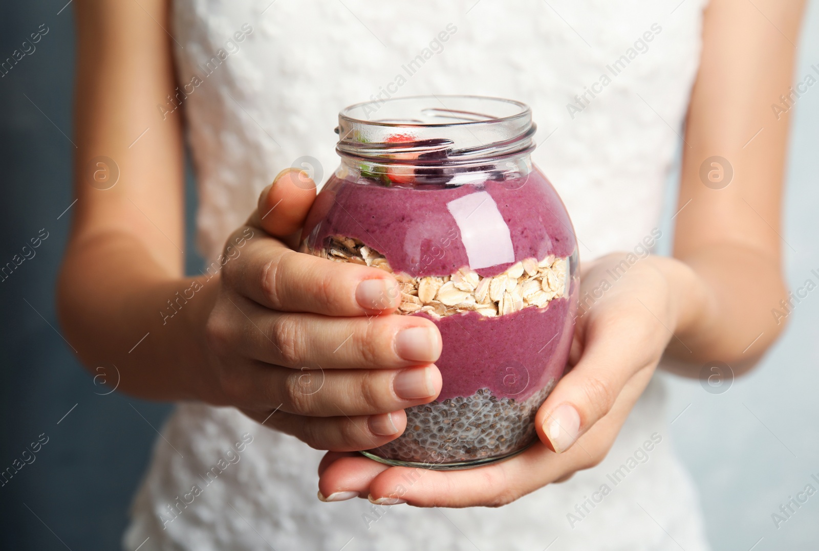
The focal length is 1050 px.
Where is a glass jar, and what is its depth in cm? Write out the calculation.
Position in the image: (459, 263)
Opposite edges: (417, 99), (509, 456)
Apparent size = √((509 - 417)² + (456 - 99)²) = 369 px
True size ≈ 12.0 cm
Distance = focal length × true size / apparent size = 1050 × 12.0 / 369 = 34.1 cm
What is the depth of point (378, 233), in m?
0.335
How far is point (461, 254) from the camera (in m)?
0.330
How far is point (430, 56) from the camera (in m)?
0.484
